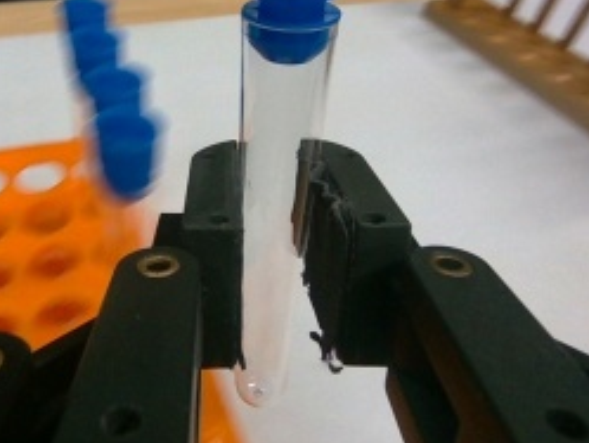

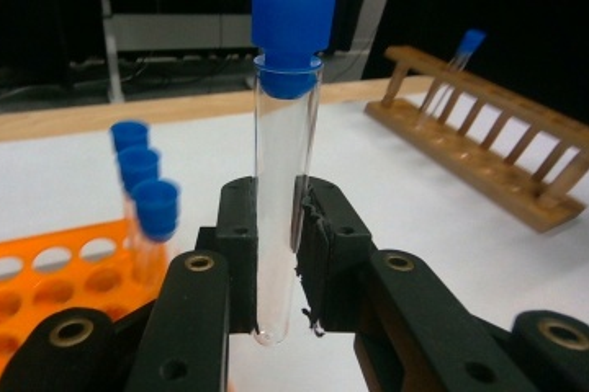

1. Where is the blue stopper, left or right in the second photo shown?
Left
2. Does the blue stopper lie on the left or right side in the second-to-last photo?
Left
